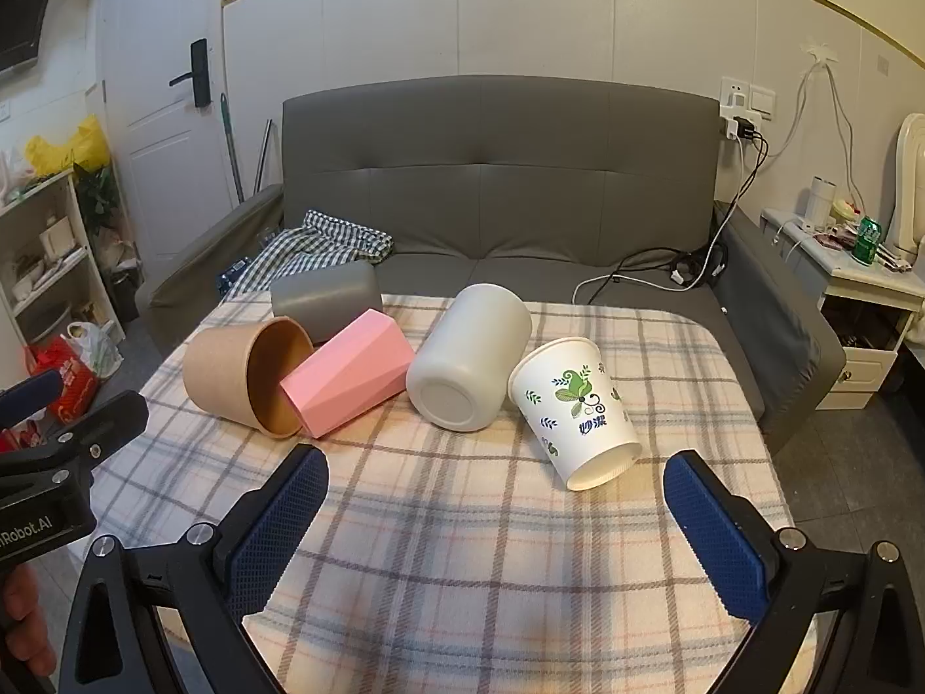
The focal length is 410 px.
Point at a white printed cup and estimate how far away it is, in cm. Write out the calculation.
Location: (561, 388)
Endpoints: (534, 433), (617, 392)
Size in the image = sqrt((617 - 534)**2 + (433 - 392)**2) = 93 px
Physical size ~ 5.7 cm
Depth = focal length * physical size / size in the image = 410 * 5.7 / 93 = 25.1 cm
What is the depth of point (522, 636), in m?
0.168
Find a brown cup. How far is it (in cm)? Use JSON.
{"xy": [234, 369], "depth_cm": 23.0}
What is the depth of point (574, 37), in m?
0.796
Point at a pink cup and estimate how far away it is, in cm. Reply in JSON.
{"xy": [361, 367], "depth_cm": 27.3}
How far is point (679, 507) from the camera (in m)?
0.092
